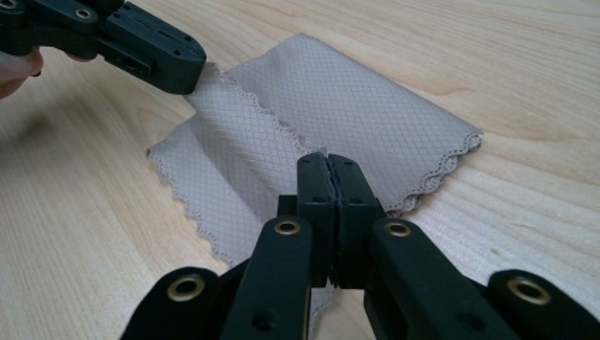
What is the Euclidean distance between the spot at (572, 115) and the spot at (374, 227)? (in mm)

Roughly 137 mm.

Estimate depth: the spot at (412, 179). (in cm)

Roughly 12.4 cm.

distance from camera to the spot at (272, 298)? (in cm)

Roughly 5.2 cm.

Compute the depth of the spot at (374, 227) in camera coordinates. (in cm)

Roughly 7.2 cm.

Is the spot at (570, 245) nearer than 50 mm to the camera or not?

No.

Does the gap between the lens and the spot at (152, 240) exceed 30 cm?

No.

